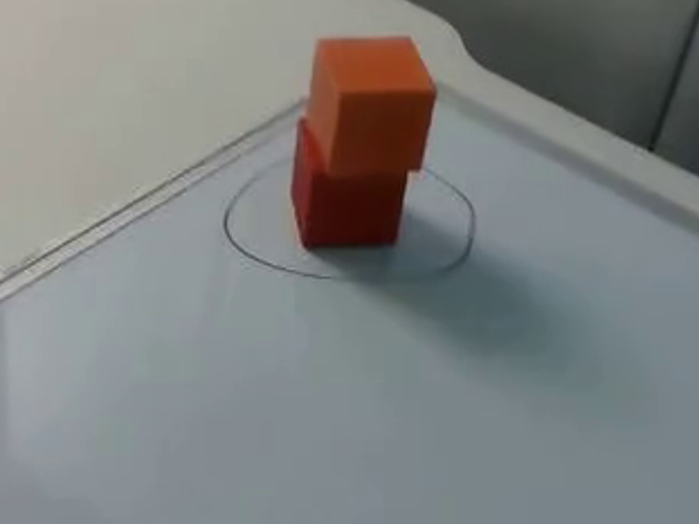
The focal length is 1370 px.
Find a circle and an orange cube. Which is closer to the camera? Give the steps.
Circle: at (439, 221), depth ≈ 74.4 cm
Orange cube: at (374, 93), depth ≈ 64.5 cm
Comparison: 64.5 < 74.4
Closer to the camera: orange cube
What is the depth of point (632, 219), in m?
0.766
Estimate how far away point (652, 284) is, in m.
0.725
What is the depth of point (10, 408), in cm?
61.3
